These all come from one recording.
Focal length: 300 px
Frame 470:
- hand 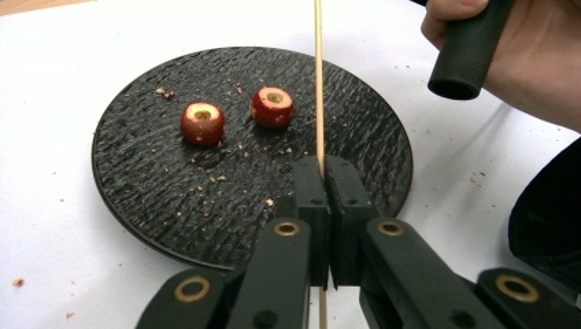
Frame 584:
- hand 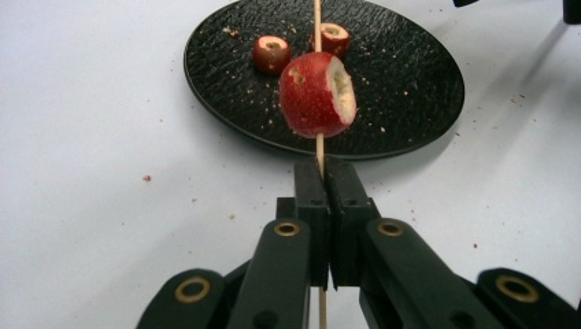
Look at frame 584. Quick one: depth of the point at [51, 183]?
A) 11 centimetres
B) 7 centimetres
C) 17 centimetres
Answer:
C)
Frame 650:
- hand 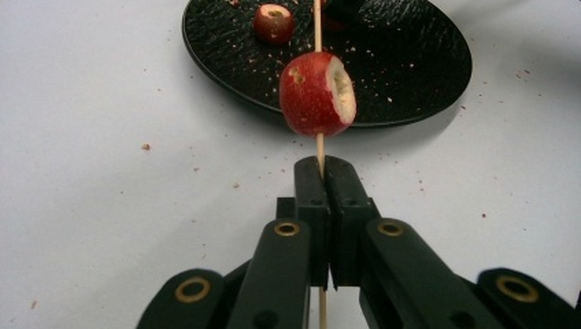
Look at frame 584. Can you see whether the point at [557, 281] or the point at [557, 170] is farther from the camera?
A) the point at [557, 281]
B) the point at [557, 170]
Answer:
B)
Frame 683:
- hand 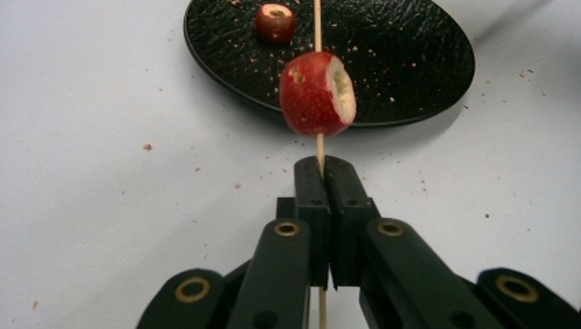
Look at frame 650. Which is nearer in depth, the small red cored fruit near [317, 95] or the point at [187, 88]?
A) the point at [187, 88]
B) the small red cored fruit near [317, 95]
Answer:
B)
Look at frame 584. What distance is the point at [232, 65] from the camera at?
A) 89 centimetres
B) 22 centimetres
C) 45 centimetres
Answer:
B)
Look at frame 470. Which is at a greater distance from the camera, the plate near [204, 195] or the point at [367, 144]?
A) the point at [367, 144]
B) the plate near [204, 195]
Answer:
A)
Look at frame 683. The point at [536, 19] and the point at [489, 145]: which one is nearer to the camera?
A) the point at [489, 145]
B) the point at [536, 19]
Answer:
A)
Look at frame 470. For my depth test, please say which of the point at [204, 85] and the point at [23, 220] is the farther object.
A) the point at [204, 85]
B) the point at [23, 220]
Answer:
A)
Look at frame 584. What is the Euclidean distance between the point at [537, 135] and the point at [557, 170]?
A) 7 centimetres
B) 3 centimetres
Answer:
B)
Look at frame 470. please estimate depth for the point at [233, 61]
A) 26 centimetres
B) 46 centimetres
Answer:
A)
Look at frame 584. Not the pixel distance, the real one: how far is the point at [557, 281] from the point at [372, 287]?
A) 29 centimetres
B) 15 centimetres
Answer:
B)
